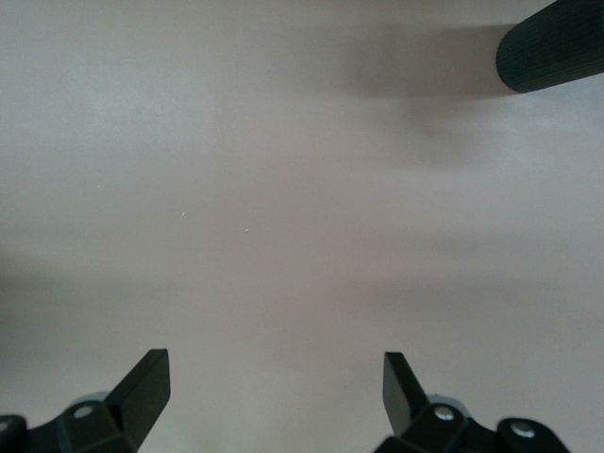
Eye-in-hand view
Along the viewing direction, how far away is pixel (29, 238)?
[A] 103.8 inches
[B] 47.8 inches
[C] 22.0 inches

[C]

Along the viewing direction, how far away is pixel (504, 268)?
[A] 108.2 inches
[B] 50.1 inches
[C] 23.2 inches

[C]

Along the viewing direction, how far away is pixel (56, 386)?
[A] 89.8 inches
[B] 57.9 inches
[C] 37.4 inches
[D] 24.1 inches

[D]

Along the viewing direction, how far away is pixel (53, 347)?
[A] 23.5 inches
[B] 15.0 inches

[A]

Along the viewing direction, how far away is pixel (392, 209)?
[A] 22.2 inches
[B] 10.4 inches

[A]

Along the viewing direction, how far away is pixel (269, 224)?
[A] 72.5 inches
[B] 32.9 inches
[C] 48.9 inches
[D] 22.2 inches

[D]

